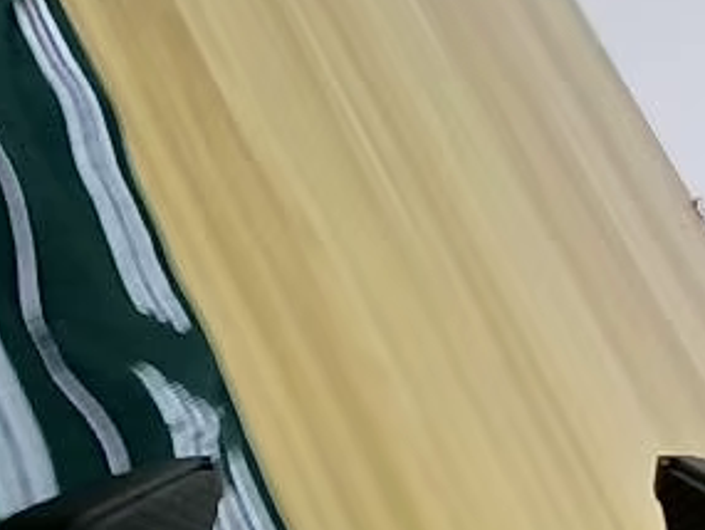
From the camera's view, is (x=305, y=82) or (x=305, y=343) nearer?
(x=305, y=343)

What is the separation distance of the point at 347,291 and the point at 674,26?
0.510m

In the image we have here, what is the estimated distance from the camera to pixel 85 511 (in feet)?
0.244

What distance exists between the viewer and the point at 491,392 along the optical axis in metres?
0.289

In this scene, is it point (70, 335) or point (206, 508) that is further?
point (70, 335)

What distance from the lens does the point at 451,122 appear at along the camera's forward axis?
0.406m

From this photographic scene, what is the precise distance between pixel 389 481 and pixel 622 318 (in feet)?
0.842

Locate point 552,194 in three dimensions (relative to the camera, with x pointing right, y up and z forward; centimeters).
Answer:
(12.1, 4.2, 45.5)

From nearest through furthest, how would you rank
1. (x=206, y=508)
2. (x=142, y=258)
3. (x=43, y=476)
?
(x=206, y=508) < (x=43, y=476) < (x=142, y=258)

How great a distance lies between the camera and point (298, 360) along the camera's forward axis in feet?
0.744

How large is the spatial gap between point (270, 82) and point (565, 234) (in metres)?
0.203

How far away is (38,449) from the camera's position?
15.6 centimetres

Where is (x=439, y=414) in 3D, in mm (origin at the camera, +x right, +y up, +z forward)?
(30, -52, 258)

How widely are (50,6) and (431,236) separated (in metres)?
0.157

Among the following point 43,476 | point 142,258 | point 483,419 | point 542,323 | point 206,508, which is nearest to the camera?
point 206,508

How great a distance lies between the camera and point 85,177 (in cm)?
21.1

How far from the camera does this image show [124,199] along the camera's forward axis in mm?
216

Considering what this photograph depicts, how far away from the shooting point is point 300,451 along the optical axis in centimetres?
20.5

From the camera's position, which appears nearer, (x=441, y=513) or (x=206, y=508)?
(x=206, y=508)

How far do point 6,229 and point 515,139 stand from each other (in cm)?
33.2

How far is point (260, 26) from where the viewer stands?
32.8cm

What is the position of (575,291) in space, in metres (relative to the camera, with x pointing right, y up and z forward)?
(0.120, -0.013, 0.399)

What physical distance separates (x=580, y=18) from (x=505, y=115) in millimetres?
304
